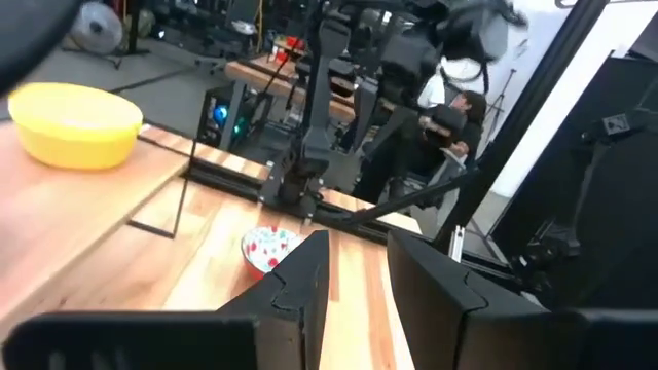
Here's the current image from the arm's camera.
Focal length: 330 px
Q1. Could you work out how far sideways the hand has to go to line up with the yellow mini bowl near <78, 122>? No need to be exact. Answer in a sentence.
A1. Seen from the wrist camera, the yellow mini bowl near <78, 122> is offset from the fingertips by 0.27 m to the left.

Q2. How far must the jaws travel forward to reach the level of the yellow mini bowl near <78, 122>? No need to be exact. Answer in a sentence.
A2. The yellow mini bowl near <78, 122> lies ahead of the gripper tips, along the gripper axis, by 0.24 m.

